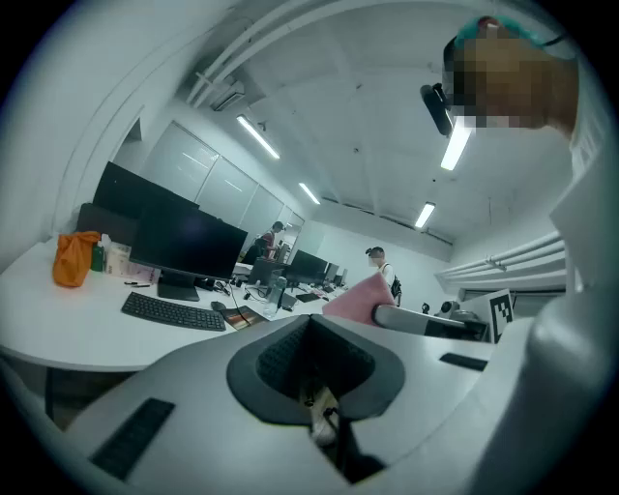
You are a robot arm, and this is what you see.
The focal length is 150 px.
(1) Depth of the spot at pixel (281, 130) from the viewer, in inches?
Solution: about 112 inches
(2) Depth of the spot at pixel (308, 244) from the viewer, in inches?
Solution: about 205 inches
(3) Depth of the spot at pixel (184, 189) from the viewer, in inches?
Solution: about 86 inches
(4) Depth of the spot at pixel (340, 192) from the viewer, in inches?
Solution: about 184 inches
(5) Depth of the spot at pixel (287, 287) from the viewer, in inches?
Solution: about 63 inches
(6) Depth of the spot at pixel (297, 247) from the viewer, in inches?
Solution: about 210 inches
